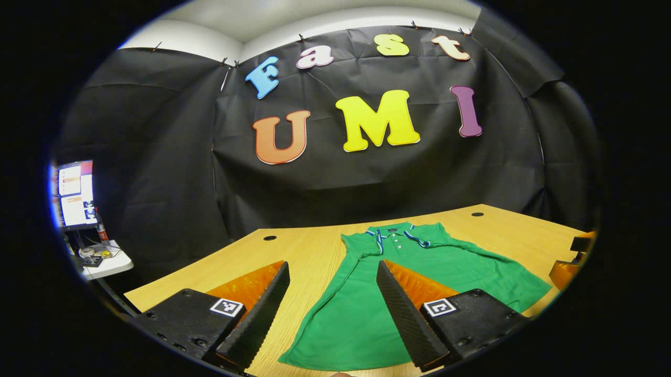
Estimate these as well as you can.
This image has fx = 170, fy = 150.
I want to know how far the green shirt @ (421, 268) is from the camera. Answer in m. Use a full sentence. The green shirt @ (421, 268) sits 0.276 m from the camera.
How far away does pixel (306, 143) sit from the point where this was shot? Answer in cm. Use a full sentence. The camera is separated from pixel (306, 143) by 70.5 cm.
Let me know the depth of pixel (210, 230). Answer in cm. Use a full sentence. From the lens, pixel (210, 230) is about 67.3 cm away.
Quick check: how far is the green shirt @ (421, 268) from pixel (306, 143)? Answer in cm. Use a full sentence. The direct distance between the green shirt @ (421, 268) and pixel (306, 143) works out to 66.7 cm.
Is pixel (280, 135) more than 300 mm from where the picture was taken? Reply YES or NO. YES
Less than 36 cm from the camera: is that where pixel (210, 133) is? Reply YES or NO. NO
